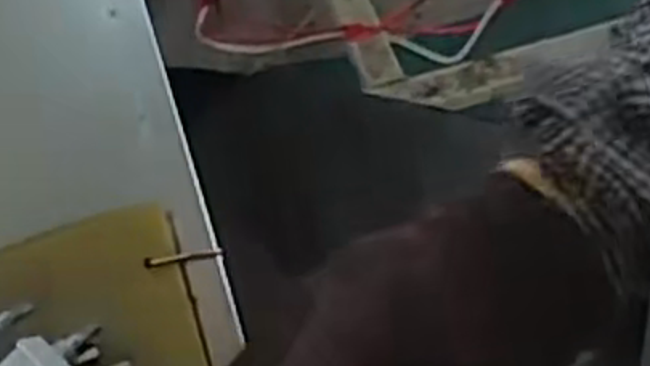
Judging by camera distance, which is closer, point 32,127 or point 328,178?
point 328,178

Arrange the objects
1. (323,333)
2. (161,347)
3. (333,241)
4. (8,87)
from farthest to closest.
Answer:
(8,87)
(333,241)
(161,347)
(323,333)

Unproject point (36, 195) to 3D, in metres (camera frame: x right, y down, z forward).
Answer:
(-0.199, 0.009, 0.728)

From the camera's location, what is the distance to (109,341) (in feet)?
1.307

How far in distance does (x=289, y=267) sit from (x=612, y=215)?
0.857 ft

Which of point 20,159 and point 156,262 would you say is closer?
point 156,262

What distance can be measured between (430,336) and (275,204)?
0.261 metres

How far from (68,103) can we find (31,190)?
67 millimetres

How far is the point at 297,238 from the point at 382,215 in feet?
0.158

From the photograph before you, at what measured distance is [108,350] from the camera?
0.397 m

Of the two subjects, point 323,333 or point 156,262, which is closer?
point 323,333

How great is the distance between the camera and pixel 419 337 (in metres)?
0.341

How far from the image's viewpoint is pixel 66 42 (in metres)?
0.679

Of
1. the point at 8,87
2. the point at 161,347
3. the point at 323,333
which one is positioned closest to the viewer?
the point at 323,333

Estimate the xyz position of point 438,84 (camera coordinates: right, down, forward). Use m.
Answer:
(0.127, -0.112, 1.230)

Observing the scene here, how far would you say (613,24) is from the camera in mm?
1253

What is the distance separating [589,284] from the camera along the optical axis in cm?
38.7

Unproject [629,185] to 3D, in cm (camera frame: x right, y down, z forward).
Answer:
(9.7, 0.0, 35.9)

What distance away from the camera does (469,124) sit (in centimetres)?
61.2

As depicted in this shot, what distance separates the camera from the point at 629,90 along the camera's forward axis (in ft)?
1.190

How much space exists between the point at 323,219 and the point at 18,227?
0.248m

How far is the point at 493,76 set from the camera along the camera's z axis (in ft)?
4.029

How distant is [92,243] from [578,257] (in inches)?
7.07
